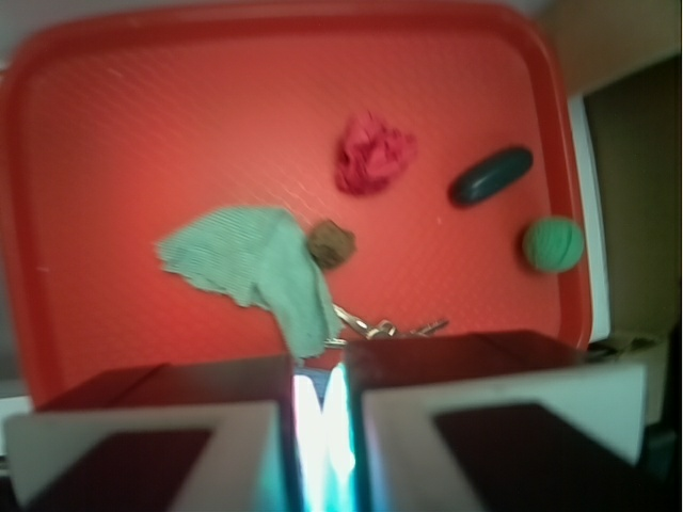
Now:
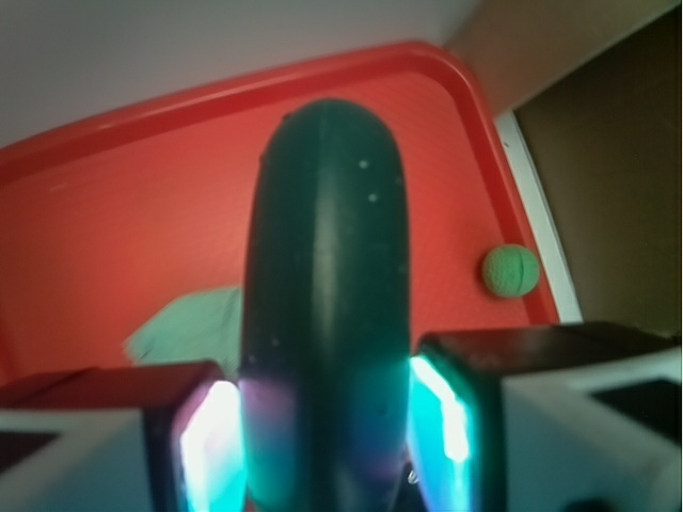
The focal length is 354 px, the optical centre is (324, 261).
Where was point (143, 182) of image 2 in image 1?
[205, 85]
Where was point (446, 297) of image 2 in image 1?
[485, 267]
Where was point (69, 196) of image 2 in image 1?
[128, 84]
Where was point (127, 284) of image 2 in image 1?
[170, 184]
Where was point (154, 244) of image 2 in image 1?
[205, 150]
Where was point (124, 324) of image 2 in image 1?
[159, 225]
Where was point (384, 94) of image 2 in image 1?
[462, 50]
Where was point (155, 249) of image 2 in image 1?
[205, 154]
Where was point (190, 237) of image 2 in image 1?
[242, 150]
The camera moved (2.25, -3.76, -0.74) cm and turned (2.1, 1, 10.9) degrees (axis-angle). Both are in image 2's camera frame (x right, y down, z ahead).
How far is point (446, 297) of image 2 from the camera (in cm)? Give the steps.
In image 1: (485, 267)
Lens distortion: small
Without the rotation = (485, 267) rotated by (-2.1, -1, -10.9) degrees = (477, 250)
Parallax in y = 250 − 297 = -47 px
Pixels from centre = 250 − 261 = -11 px
Depth = (focal length × move down − pixels from centre × move ahead) / parallax = (354 × (-3.76) − (-11) × (-0.74)) / (-47) = (-1331.04 − 8.14) / (-47) = -1339.18 / (-47) = 28.5 cm
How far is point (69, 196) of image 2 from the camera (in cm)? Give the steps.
In image 1: (128, 84)
Lens distortion: too large to triangulate
Estimated depth ≈ 23.2 cm
